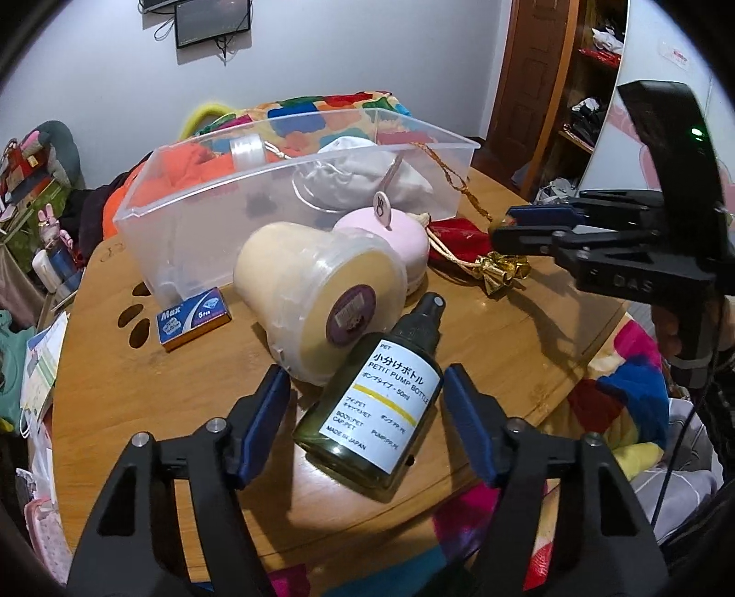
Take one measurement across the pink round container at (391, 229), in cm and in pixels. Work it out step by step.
Actual span ≈ 5.5 cm
Opposite edges: (359, 209), (426, 269)
Span in pixels = √((426 - 359)² + (269 - 209)²) = 90 px
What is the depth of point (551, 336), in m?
0.160
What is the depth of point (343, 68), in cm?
132.5
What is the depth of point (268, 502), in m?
0.092
